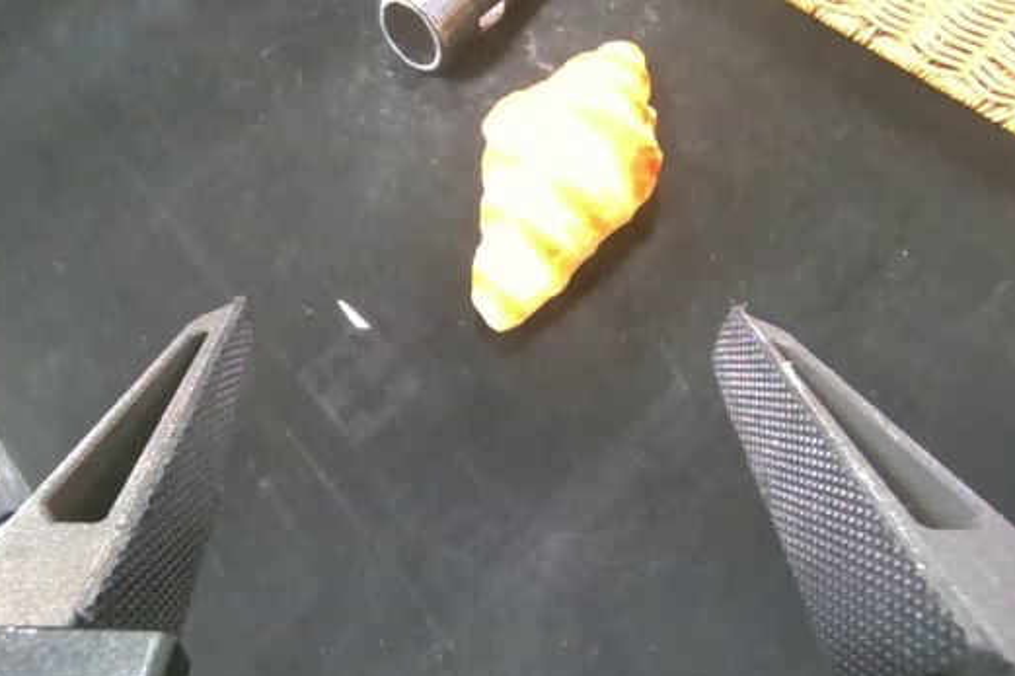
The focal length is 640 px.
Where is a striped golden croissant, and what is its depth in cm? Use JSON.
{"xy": [573, 156], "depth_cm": 27.6}
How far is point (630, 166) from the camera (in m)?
0.279
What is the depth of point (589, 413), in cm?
28.9
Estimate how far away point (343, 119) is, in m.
0.358
